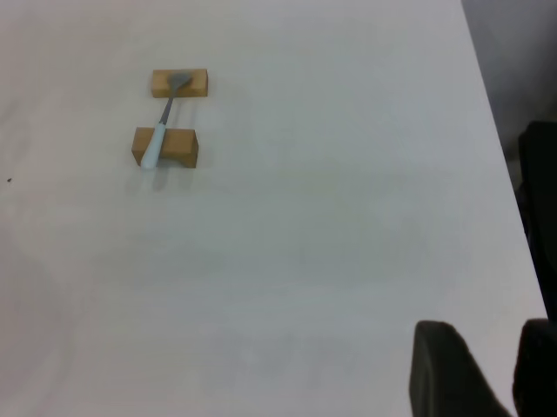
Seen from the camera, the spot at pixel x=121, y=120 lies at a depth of 0.579 m.
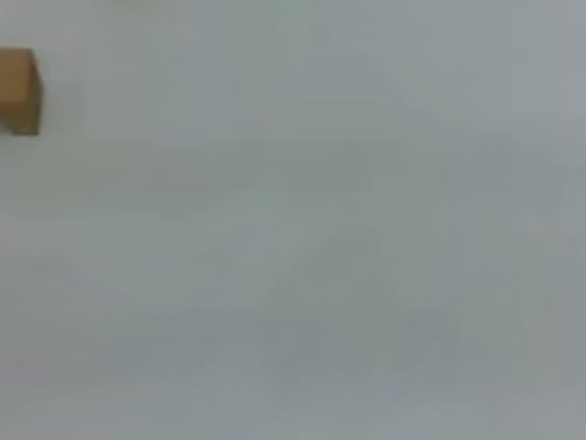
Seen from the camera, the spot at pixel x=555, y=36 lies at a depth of 0.579 m.
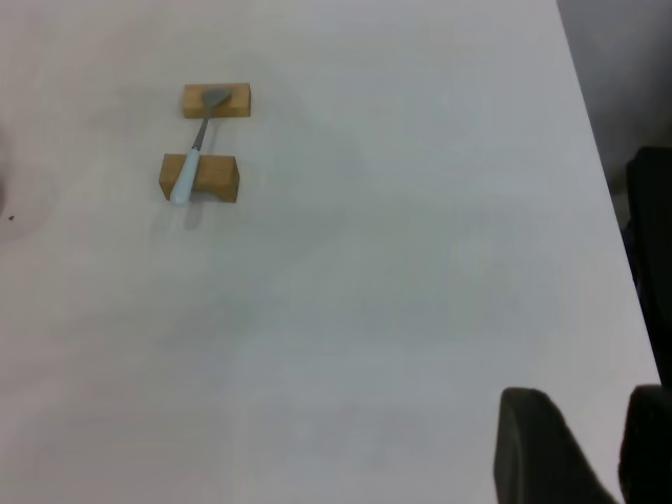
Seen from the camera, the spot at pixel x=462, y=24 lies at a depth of 0.643 m.
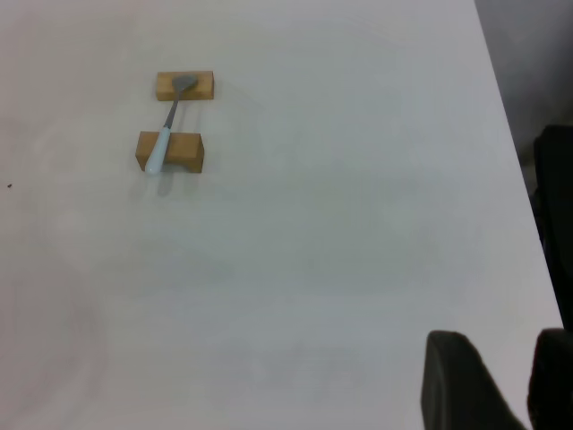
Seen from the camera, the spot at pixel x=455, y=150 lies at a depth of 0.555 m.
